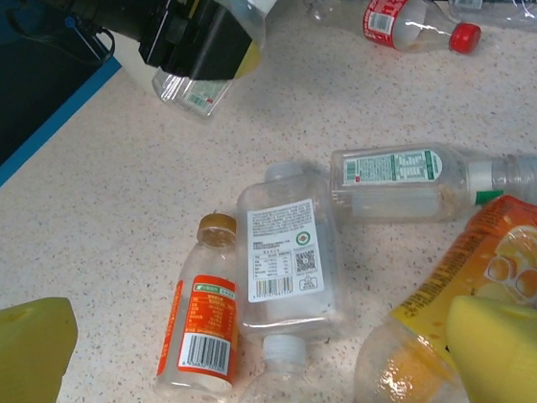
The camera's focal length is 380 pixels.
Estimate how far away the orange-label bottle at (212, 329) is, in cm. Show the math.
Actual span: about 7.2 cm
Edge pixels: (205, 373), (221, 278)
Span in the image = sqrt((221 - 205)^2 + (373 - 278)^2) = 96 px
Distance from the camera = focal length * actual span / span in the image = 380 * 7.2 / 96 = 28.5 cm
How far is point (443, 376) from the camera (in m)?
0.223
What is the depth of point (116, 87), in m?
0.665
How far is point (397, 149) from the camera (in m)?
0.321
